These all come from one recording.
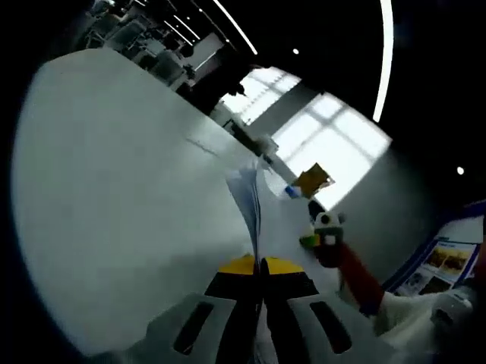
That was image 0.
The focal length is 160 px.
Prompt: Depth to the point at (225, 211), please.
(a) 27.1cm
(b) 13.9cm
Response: a

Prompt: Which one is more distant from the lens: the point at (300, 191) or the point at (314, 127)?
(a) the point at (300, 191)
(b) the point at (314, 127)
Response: b

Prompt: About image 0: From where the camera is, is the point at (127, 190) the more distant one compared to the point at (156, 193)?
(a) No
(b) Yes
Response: a

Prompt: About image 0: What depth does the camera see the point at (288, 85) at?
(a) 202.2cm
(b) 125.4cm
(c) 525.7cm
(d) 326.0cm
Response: d

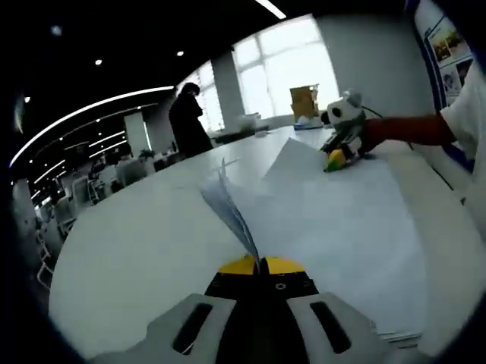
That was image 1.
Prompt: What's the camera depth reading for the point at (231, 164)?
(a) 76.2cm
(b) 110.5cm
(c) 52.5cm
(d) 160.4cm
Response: c

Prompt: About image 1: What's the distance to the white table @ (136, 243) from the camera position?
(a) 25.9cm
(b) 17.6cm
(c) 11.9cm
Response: b

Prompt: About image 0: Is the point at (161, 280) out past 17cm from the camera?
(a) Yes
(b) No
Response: b

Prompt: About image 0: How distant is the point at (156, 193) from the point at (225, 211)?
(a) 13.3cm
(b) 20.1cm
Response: a

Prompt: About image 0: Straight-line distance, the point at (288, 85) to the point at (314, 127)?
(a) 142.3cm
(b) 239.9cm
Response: a

